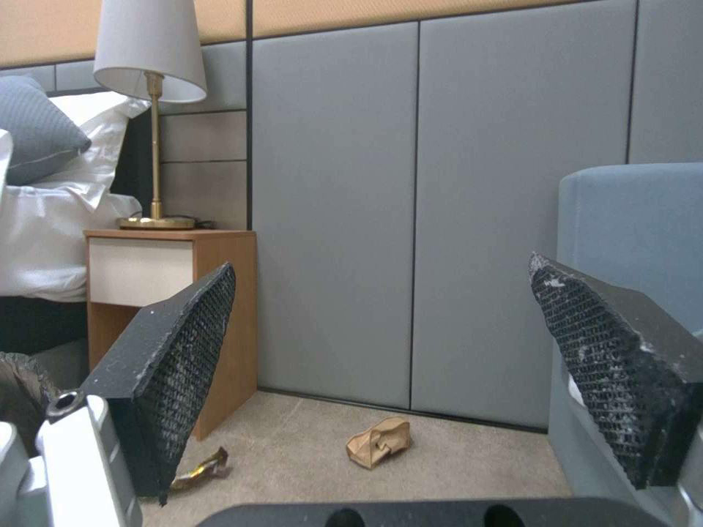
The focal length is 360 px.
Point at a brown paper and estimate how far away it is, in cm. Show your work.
Location: (387, 438)
Edge pixels: (350, 458), (409, 427)
Size in the image = sqrt((409 - 350)^2 + (458 - 427)^2) = 67 px
Real size: about 17.2 cm
Depth = focal length * real size / size in the image = 360 * 17.2 / 67 = 92.4 cm
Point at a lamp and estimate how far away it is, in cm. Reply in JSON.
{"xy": [147, 53], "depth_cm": 87.8}
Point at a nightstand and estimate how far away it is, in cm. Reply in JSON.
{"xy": [138, 268], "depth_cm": 88.5}
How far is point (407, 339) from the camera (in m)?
1.030
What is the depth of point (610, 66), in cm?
72.9
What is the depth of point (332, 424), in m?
1.081
